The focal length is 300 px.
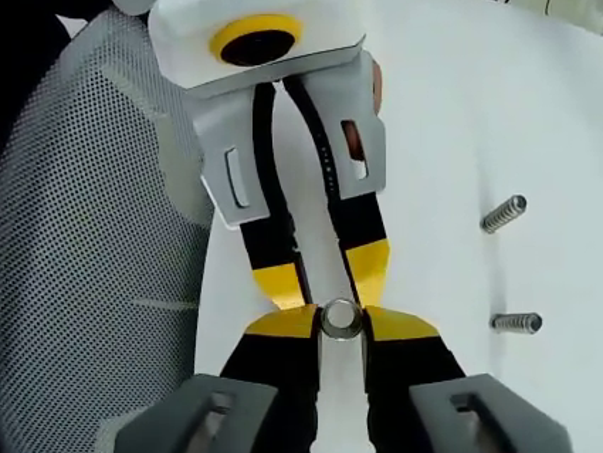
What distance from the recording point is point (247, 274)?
23.9 centimetres

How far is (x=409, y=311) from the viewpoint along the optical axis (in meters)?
0.216

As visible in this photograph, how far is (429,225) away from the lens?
23.6cm

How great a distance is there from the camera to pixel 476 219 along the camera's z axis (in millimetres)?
232

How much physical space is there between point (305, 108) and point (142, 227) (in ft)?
0.538

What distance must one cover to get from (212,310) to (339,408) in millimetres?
126

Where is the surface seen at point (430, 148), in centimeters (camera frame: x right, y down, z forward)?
(12.2, -7.2, 25.9)

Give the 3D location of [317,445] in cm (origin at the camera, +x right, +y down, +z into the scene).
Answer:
(0.7, 17.1, 18.7)

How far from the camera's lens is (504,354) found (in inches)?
7.52

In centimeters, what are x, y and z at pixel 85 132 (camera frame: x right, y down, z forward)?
(-15.1, -5.7, 16.1)

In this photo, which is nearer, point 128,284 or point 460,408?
point 460,408

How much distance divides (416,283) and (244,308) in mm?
136

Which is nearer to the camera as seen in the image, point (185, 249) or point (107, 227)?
point (107, 227)

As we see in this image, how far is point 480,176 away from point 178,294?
294mm

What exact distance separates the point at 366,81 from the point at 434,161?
6.86 inches

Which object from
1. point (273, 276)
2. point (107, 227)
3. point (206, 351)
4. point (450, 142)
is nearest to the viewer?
point (273, 276)

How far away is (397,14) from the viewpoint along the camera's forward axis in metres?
0.328

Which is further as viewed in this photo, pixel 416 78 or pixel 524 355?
pixel 416 78

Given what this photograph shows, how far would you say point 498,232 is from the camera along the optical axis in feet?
0.741

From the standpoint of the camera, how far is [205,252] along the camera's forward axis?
270 mm

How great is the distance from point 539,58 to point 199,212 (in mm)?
489

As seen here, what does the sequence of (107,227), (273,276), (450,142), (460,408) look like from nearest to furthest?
(460,408) < (273,276) < (107,227) < (450,142)

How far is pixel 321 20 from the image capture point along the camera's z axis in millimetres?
66
